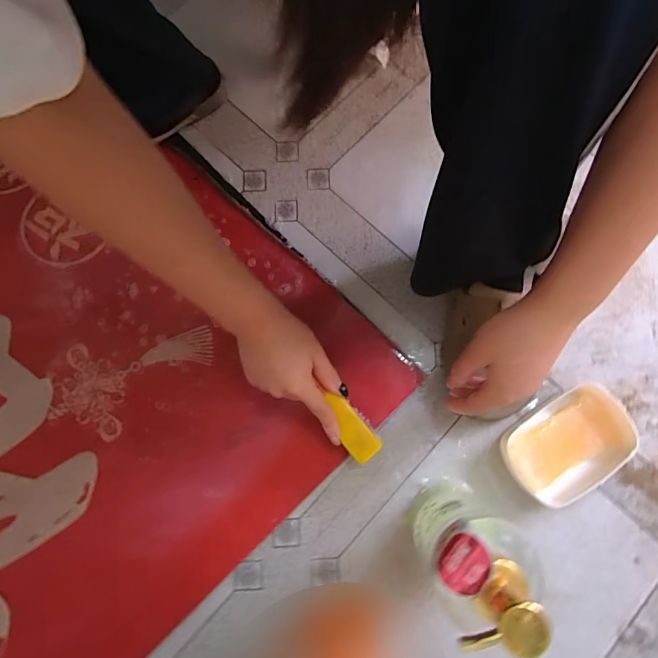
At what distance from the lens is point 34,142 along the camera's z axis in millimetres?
255

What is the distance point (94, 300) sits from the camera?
0.48 m

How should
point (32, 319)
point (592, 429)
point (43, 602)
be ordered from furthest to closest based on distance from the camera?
1. point (32, 319)
2. point (43, 602)
3. point (592, 429)

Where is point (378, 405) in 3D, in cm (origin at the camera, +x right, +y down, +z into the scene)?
(5.3, 8.1, 42.3)

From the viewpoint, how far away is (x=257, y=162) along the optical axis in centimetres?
50.1

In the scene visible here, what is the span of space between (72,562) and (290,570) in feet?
0.71

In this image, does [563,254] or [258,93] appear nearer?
[563,254]

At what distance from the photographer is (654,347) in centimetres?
41.9

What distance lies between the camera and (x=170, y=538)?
0.42m

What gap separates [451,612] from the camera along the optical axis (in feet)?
0.85

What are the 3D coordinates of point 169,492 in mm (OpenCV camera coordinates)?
(-160, 167, 432)

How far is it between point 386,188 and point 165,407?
0.35 meters

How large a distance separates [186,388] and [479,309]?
0.32 meters

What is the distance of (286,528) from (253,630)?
97 mm

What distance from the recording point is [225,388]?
1.478 feet

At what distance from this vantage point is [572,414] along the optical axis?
0.40 metres

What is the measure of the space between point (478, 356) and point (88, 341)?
16.19 inches

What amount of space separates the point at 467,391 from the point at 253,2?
1.869ft

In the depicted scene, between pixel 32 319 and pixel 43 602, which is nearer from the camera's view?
pixel 43 602

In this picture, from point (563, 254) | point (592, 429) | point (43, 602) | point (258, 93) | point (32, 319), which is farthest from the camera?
point (258, 93)

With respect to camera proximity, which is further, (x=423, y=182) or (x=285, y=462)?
(x=423, y=182)

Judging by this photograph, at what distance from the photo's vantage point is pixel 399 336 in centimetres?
44.2

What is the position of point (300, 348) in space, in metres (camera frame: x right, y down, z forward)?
(-0.024, 0.018, 0.373)
